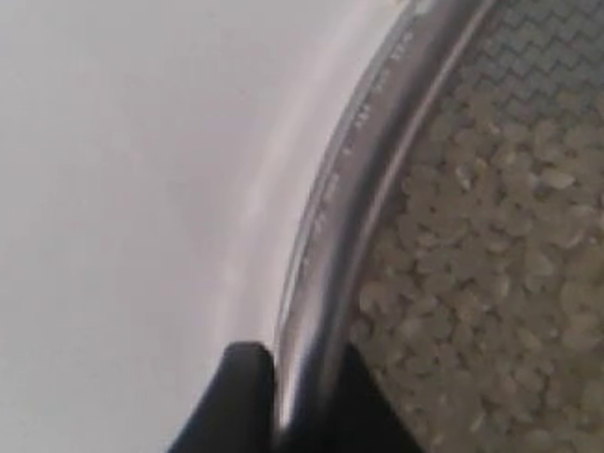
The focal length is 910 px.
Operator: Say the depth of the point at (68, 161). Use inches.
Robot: 5.3
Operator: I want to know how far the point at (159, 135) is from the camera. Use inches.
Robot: 5.4
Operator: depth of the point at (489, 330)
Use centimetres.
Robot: 13.6
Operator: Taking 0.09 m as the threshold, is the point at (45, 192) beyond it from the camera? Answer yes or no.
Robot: Yes
